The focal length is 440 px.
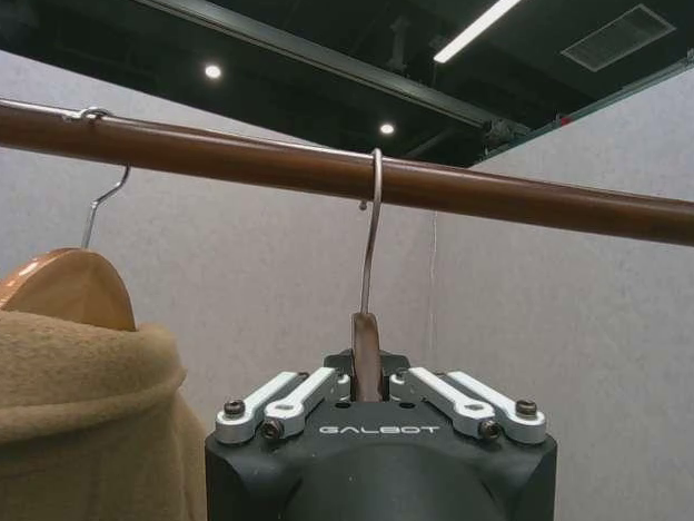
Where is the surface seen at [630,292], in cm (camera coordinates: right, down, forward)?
(82.0, 9.2, 125.8)

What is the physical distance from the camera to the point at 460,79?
4.22 metres

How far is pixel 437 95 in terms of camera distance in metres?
4.11

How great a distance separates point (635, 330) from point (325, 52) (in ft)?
10.71

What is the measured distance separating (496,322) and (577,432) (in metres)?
0.56

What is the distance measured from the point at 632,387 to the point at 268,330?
1.34 m

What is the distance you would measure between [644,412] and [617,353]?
0.17m

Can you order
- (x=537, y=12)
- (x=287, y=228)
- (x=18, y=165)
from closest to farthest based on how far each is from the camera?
(x=18, y=165) → (x=287, y=228) → (x=537, y=12)

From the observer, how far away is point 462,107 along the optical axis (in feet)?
13.73

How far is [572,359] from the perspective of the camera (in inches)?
54.55

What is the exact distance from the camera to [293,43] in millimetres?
3558

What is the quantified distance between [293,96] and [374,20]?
100.6cm

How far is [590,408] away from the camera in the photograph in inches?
51.30

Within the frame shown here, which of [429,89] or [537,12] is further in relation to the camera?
[429,89]

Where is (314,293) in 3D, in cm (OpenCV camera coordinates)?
(-15.1, 15.1, 200.8)

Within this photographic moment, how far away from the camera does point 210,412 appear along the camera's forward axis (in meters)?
1.77

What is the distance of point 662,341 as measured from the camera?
115.9cm

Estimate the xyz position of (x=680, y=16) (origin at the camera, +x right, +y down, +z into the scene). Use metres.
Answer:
(2.426, -1.782, 3.195)

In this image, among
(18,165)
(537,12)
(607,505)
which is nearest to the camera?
(607,505)

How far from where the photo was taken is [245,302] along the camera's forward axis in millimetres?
1877

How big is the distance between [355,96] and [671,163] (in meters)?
2.85

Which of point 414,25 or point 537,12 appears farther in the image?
point 414,25

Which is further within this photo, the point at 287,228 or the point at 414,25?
the point at 414,25
